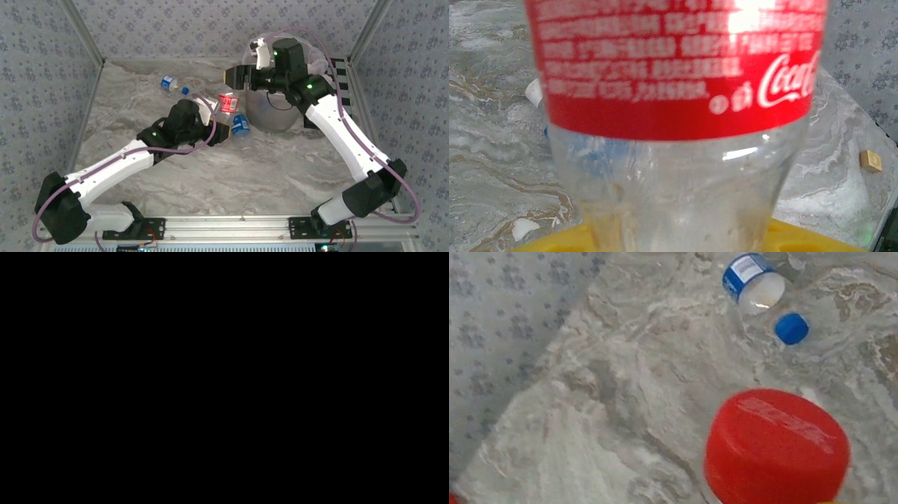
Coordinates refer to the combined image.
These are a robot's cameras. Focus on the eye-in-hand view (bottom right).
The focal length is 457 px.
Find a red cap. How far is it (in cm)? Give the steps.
Pixel: (777, 454)
Edge pixels: (708, 435), (842, 483)
Size in the image = √((842 − 708)² + (483 − 435)²) = 142 px
Actual size ≈ 2.8 cm
Distance = focal length × actual size / size in the image = 457 × 2.8 / 142 = 9.0 cm
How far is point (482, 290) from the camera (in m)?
0.715
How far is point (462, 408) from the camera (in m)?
0.751
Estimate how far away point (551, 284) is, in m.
0.789
